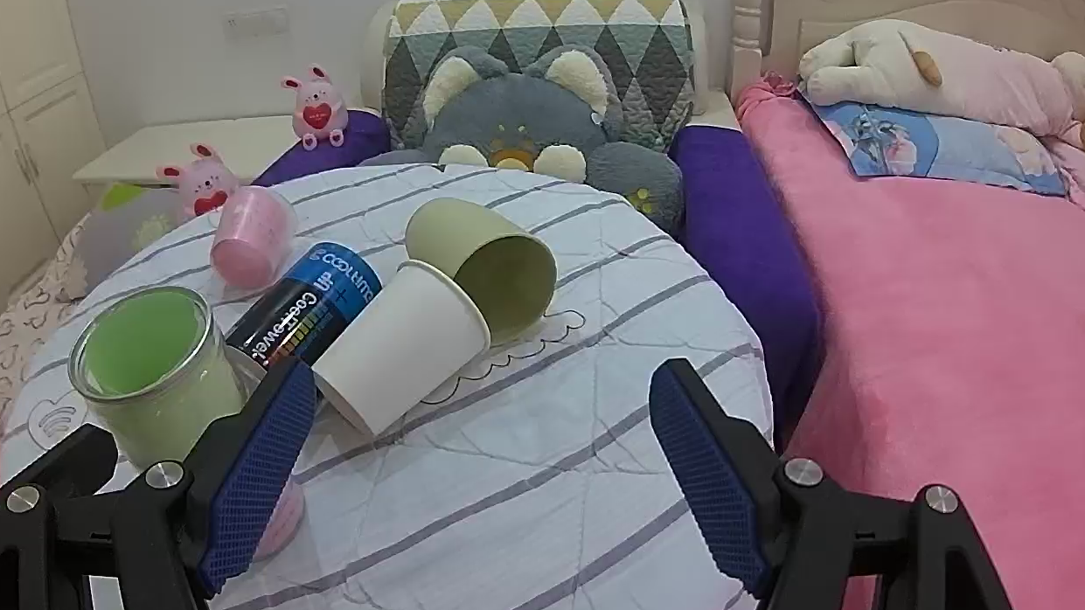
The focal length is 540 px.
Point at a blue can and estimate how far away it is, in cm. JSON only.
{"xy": [306, 314], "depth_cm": 30.3}
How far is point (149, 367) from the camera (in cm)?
20.2
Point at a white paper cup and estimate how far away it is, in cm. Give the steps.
Pixel: (403, 352)
Opposite edges: (361, 311), (437, 387)
Size in the image = √((437 - 361)² + (387 - 311)²) = 107 px
Actual size ≈ 6.0 cm
Distance = focal length · actual size / size in the image = 540 · 6.0 / 107 = 30.3 cm
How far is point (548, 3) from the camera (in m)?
1.096
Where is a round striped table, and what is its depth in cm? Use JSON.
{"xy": [492, 572], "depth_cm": 20.9}
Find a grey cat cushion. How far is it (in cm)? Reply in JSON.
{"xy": [515, 128], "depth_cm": 97.1}
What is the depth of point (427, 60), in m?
1.113
